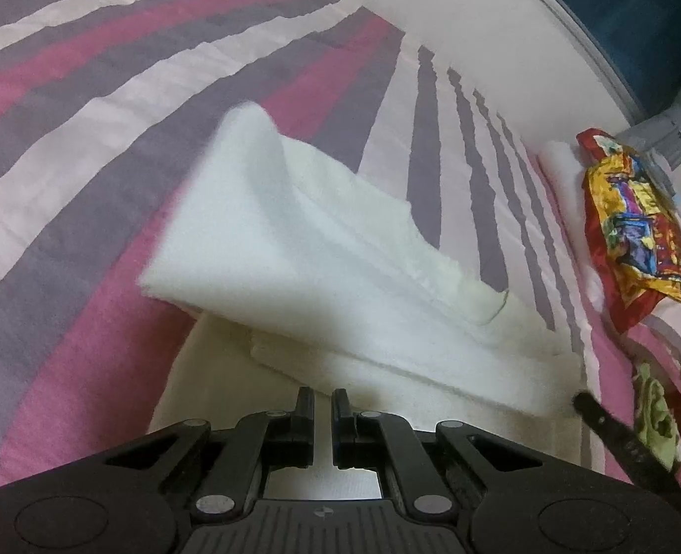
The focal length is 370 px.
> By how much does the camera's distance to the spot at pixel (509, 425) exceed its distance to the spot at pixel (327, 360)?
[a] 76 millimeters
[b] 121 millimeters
[a] 76 millimeters
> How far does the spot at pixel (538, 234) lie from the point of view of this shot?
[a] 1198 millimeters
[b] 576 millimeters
[b] 576 millimeters
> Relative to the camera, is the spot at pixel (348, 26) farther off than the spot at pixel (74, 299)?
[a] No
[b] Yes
[b] Yes
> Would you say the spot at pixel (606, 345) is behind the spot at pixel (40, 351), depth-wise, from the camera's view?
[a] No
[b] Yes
[b] Yes
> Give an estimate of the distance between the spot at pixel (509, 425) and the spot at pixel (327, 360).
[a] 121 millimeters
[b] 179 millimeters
[b] 179 millimeters
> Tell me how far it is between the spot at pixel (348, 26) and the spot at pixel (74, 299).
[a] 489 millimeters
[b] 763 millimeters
[b] 763 millimeters
